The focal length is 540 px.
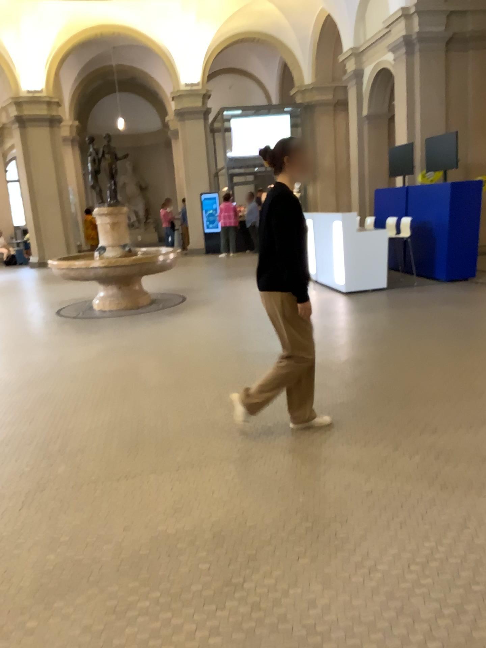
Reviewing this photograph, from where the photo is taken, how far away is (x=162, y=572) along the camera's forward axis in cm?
216

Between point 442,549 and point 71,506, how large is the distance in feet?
5.68

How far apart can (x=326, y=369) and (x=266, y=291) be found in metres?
1.67

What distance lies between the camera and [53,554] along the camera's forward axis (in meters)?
2.33

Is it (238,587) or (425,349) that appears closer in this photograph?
(238,587)

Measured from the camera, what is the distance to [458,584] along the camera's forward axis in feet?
6.48

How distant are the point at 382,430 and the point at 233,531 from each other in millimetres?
1288

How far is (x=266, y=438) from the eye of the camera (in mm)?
3285

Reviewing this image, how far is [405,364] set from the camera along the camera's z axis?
449cm

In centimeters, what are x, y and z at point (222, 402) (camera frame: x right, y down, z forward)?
(-15, 58, 393)

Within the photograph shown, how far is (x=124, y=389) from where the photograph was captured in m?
4.35

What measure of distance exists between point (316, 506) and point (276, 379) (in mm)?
846

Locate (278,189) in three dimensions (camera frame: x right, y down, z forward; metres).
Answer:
(0.19, -0.71, 2.93)

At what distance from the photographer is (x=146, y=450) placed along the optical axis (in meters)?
3.24

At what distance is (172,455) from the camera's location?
3154 mm

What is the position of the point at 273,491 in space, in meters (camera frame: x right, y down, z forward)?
(0.15, 0.84, 2.69)

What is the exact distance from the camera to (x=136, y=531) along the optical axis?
2.44 metres

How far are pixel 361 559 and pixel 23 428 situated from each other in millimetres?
2563

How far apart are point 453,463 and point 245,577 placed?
4.38 ft
